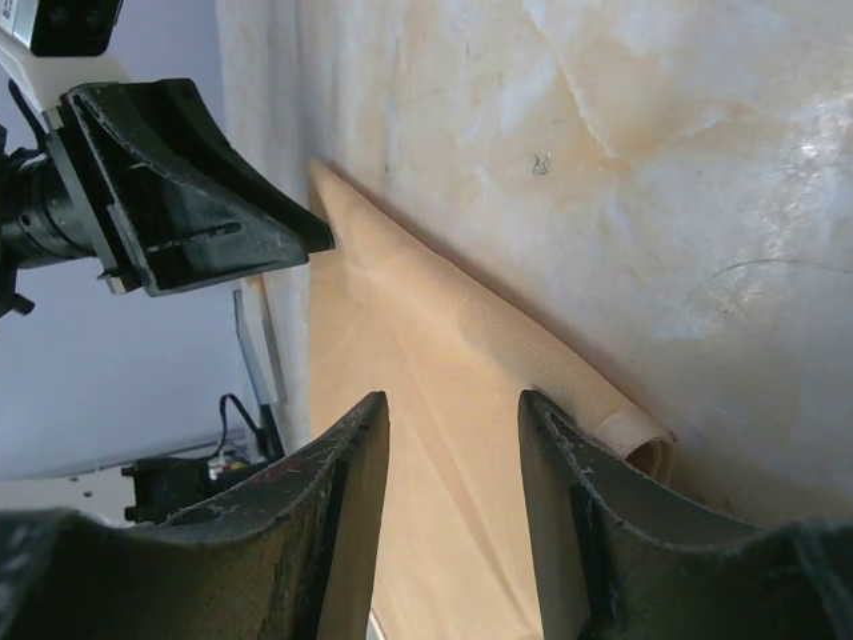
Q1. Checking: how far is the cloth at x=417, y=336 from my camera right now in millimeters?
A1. 212

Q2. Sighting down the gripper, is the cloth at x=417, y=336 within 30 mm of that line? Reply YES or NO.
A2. NO

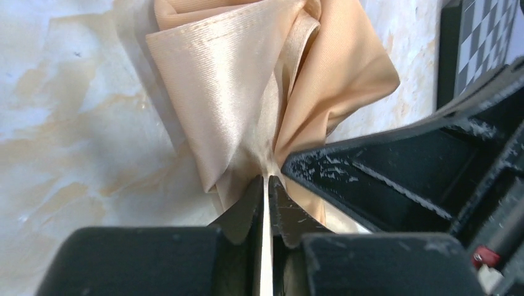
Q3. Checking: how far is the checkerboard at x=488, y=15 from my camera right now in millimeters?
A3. 344

